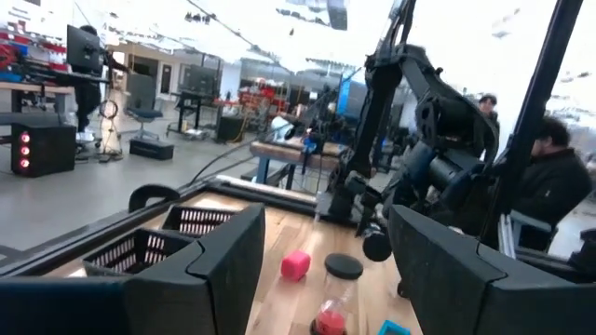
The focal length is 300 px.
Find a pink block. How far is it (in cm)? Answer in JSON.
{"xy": [296, 261], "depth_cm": 47.5}
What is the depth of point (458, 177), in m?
0.392
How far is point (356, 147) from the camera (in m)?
0.696
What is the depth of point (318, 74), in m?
4.414
